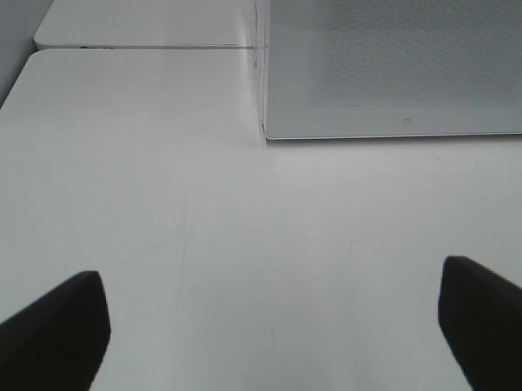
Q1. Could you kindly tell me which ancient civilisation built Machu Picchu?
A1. The Inca

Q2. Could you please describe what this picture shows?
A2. A mostly bare, pale, smooth surface is seen between two gripper fingertips, with a flat-sided object at the top right and a pale panel at the top left.

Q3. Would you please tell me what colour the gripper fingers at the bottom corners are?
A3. Black

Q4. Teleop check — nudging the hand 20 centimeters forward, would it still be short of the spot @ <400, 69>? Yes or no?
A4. yes

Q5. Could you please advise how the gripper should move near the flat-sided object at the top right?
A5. Slowly, without bumping it

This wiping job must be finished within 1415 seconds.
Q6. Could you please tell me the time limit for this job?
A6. 1415 seconds

